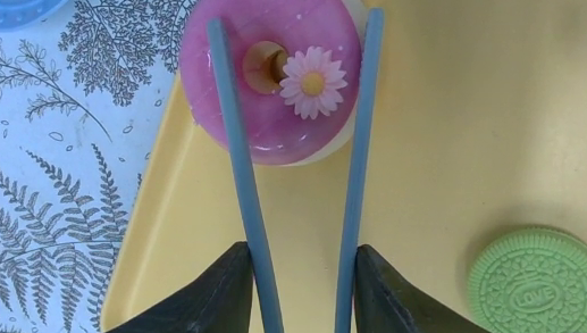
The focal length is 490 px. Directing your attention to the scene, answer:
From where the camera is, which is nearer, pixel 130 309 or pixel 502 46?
pixel 502 46

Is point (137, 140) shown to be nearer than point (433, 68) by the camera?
No

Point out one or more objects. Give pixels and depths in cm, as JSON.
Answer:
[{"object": "pink donut", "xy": [279, 64], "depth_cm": 16.0}]

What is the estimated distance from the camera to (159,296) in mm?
231

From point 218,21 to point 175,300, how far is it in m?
0.09

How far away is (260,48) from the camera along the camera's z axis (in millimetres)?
156

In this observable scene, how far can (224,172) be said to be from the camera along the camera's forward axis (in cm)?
20.6

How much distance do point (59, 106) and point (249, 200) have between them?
139 millimetres

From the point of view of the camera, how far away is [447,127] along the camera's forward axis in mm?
170

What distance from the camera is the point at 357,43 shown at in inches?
5.88

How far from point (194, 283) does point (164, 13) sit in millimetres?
136

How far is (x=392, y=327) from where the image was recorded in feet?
0.27

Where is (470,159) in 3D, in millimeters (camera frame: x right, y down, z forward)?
(61, -2, 169)

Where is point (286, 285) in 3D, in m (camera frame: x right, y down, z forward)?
(-0.003, 0.050, 0.205)

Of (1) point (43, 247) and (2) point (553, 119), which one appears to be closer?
(2) point (553, 119)

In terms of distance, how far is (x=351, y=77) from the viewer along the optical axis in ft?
0.49

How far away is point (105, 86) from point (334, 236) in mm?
123

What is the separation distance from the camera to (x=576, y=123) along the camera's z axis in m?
0.15
